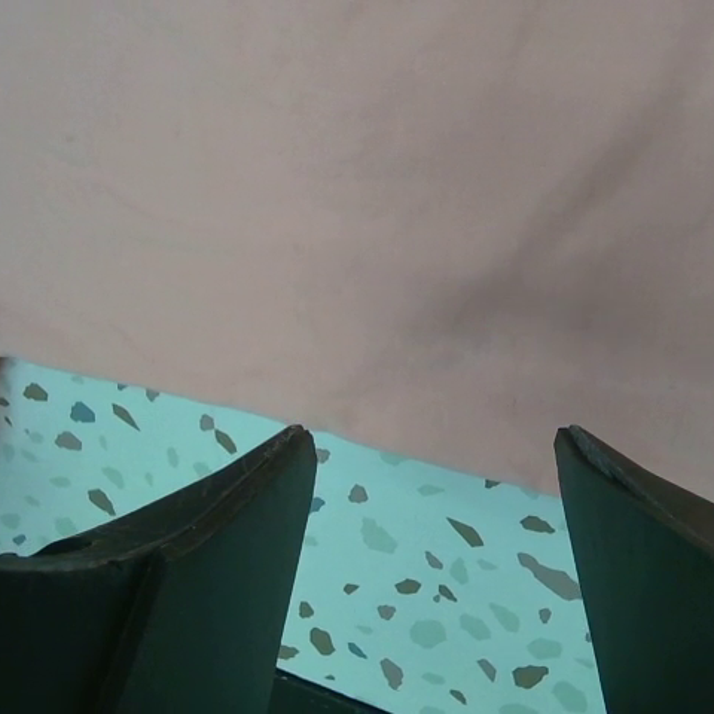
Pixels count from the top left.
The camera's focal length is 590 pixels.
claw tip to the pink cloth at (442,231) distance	8.1 cm
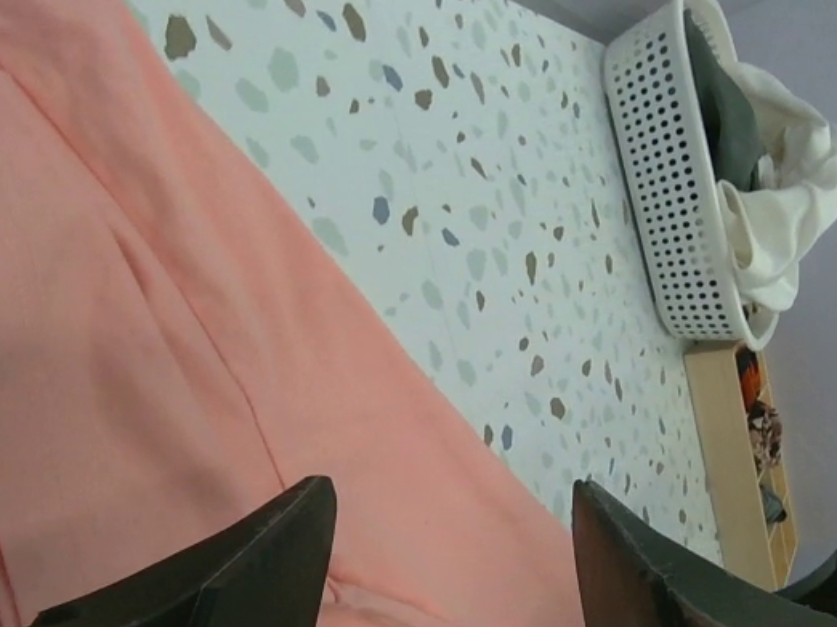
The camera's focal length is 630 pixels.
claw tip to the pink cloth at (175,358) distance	13.2 cm
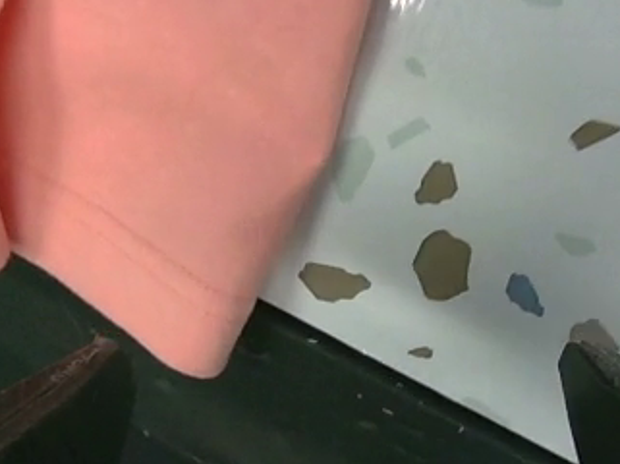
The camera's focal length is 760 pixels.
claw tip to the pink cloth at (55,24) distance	11.7 cm
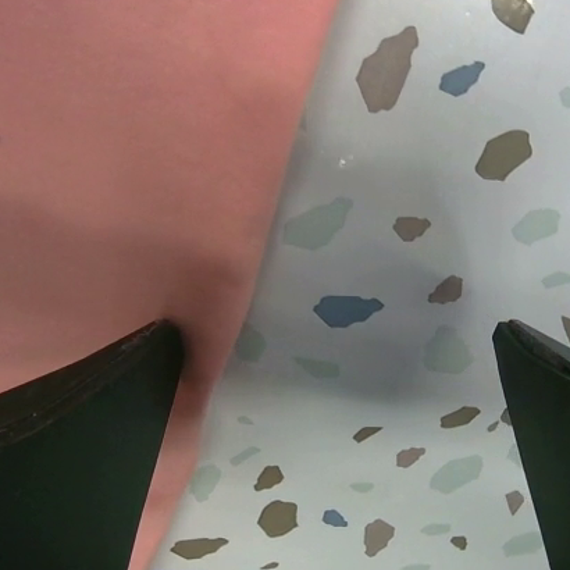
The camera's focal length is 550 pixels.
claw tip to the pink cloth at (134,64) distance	8.3 cm
